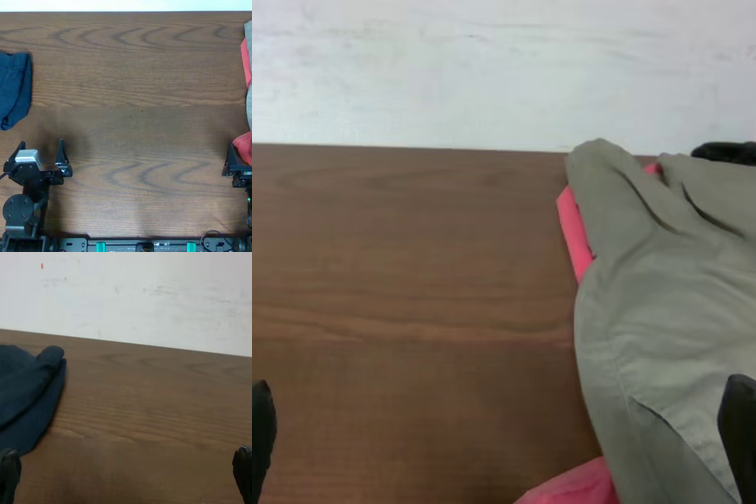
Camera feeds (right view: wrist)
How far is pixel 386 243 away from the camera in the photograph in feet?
1.359

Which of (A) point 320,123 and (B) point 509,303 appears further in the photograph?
(A) point 320,123

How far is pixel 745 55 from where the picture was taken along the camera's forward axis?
0.535m

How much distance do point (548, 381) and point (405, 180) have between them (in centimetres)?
30.6

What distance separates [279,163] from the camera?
533 mm

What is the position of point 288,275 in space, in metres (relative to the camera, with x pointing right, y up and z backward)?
(-0.179, -0.019, -0.371)

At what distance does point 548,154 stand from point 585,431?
1.273 ft

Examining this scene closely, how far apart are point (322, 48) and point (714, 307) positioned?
484 mm

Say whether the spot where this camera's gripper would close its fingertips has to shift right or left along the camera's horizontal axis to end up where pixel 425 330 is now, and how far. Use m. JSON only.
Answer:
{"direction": "left", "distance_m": 0.055}

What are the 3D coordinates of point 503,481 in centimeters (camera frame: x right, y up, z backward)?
(0.0, -12.3, -24.4)

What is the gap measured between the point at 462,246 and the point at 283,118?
320 mm

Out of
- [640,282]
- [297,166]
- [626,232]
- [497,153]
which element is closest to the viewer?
[640,282]

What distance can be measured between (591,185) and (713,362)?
0.731 ft

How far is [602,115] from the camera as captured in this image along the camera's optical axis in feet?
1.857

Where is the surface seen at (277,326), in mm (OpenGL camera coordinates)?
(-164, -54, -325)

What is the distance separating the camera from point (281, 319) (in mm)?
330

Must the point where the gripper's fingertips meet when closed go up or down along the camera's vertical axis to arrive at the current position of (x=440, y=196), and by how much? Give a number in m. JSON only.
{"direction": "up", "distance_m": 0.094}

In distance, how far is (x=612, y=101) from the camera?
556 millimetres

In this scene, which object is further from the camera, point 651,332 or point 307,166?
point 307,166

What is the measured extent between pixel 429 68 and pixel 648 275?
34.6cm

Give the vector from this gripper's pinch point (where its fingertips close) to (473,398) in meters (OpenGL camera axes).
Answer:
(-0.016, -0.057, -0.190)

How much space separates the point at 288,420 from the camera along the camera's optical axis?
0.265 metres

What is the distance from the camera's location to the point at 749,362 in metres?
0.295

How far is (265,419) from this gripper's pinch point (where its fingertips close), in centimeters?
4.7

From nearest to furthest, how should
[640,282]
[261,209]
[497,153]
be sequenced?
[640,282] < [261,209] < [497,153]

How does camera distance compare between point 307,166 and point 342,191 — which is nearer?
point 342,191

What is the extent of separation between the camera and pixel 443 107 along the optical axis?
1.802 ft
